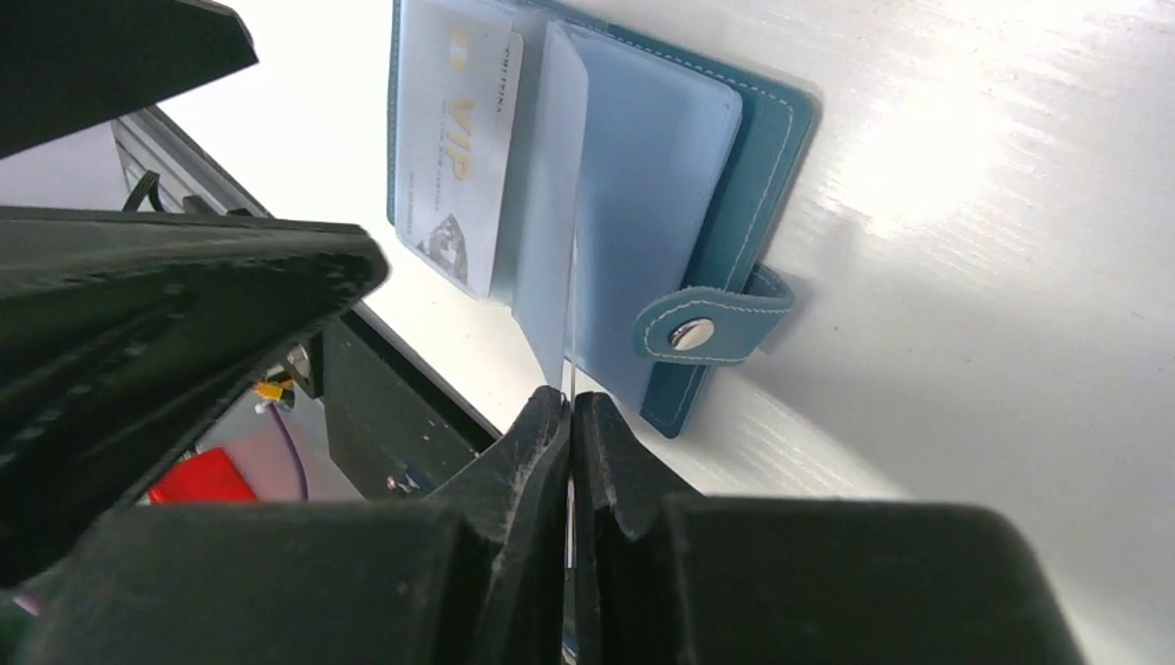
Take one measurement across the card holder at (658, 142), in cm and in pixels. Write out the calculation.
Physical size ≈ 10.7 cm
Edges: (540, 365), (655, 40)
Size in pixels = √((655 − 540)² + (365 − 40)²) = 345 px
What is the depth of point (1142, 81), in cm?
9.4
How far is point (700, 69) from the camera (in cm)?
13.8
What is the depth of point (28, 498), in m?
0.096
